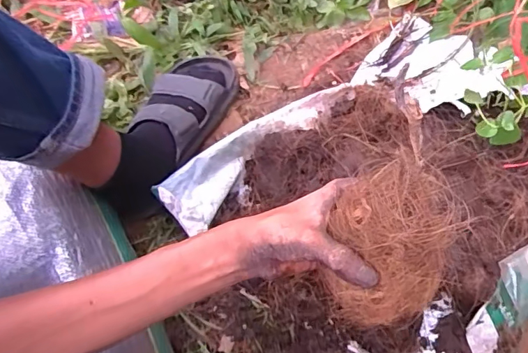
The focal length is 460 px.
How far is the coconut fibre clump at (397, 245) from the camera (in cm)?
31.5
